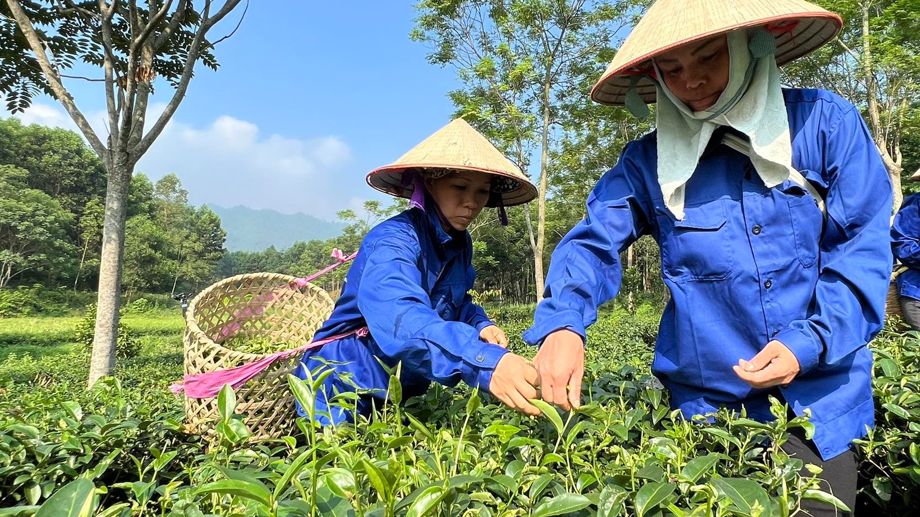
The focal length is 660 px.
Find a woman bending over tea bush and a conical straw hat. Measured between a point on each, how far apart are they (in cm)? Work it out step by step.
Woman bending over tea bush: at (736, 226), depth ≈ 114.2 cm
Conical straw hat: at (709, 18), depth ≈ 107.5 cm
Difference across the image ≈ 34.5 cm
Depth difference = 114.2 - 107.5 = 6.7 cm
Straight-line distance = √(difference across the image² + depth difference²) = √(34.5² + 6.7²) = 35.1 cm
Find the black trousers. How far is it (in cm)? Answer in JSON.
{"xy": [824, 512], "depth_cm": 101.0}
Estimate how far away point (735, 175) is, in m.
1.177
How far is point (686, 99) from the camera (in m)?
1.189
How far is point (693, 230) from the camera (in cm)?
116.9
